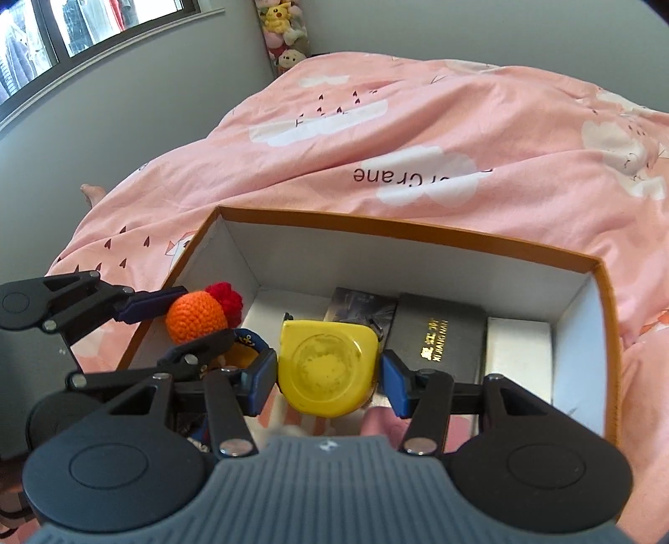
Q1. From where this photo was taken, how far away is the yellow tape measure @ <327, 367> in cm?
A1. 13.6 centimeters or so.

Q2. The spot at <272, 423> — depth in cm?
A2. The depth is 17.7 centimeters.

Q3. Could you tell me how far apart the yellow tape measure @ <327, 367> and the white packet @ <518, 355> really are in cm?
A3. I'd say 16.3 centimeters.

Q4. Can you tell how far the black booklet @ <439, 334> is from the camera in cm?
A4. 22.5 centimeters from the camera.

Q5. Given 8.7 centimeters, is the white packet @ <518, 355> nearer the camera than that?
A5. Nope.

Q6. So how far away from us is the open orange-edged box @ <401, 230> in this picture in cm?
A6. Depth: 19.7 centimeters.

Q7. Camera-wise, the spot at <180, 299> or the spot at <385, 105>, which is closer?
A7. The spot at <180, 299>.

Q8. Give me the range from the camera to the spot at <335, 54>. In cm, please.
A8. 76.2 centimeters or so.

